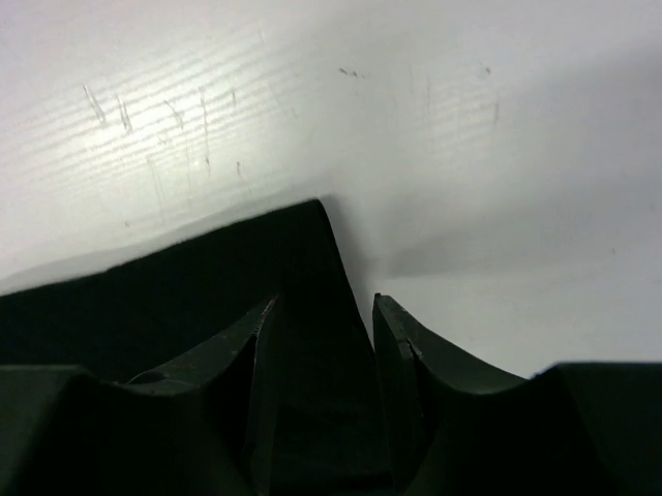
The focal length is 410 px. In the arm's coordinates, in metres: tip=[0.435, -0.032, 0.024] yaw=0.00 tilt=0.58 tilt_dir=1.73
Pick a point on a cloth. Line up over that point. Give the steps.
Cloth: pixel (155, 300)
Spot straight below the gripper: (332, 285)
Error right in the picture ≈ -0.077 m
Error up in the picture ≈ -0.008 m
Picture right, in the arm's axes = (cos(yaw), sin(yaw)) = (cos(0.00), sin(0.00)) = (1.000, 0.000)
Picture up, in the arm's axes = (-sin(yaw), cos(yaw)) = (0.000, 1.000)
Move = error right × picture right + error up × picture up = -0.077 × (1.000, 0.000) + (-0.008) × (0.000, 1.000) = (-0.077, -0.008) m
Target = tip + move = (0.435, -0.032) + (-0.077, -0.008) = (0.358, -0.040) m
Length of the move = √((-0.077)² + (-0.008)²) = 0.077 m
Lined up to begin with (within 0.02 m)? 0.077 ≥ 0.02, so no
